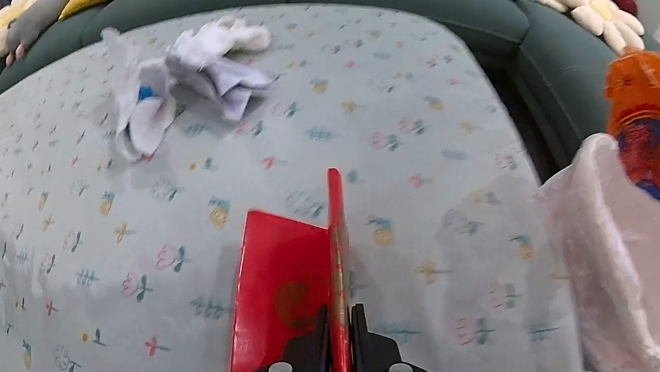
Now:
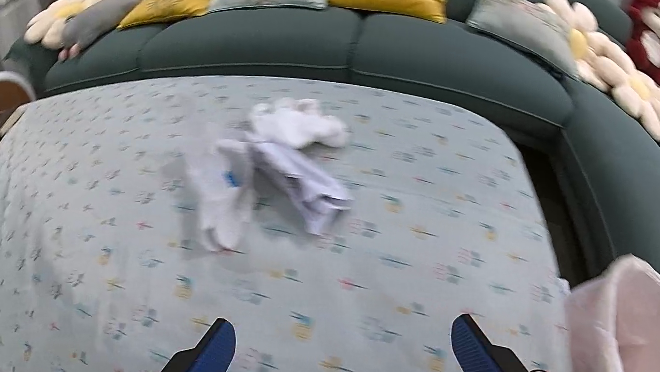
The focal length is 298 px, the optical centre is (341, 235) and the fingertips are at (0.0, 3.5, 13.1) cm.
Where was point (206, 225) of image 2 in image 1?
[126, 136]
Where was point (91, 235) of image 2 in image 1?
[32, 188]
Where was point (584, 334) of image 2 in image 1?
[569, 208]
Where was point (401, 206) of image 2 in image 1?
[329, 87]
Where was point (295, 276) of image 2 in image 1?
[213, 164]
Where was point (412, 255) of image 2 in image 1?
[342, 127]
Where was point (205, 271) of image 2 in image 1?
[127, 182]
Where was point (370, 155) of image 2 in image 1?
[297, 52]
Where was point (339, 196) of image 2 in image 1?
[256, 82]
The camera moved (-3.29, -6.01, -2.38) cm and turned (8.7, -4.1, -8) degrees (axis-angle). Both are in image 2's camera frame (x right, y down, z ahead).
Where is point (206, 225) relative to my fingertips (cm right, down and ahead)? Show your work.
Same point in image 1: (126, 136)
Lens distortion: too large to triangulate
Depth ≈ 22.1 cm
Right of the camera ≈ -10.7 cm
Down from the camera ≈ -0.7 cm
From the fingertips = (right, down, depth) − fingertips = (-10.7, -0.7, 22.1) − (0.0, 3.5, 13.1) = (-10.7, -4.2, 9.0) cm
If I closed now, would that point be between the fingertips? no
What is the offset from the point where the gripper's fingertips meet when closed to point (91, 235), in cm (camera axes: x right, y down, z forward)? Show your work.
Same point in image 1: (32, 188)
Lens distortion: too large to triangulate
Depth ≈ 21.7 cm
Right of the camera ≈ -24.6 cm
Down from the camera ≈ 0.1 cm
From the fingertips = (right, down, depth) − fingertips = (-24.6, 0.1, 21.7) − (0.0, 3.5, 13.1) = (-24.6, -3.4, 8.6) cm
If I closed now, would that point be between the fingertips? no
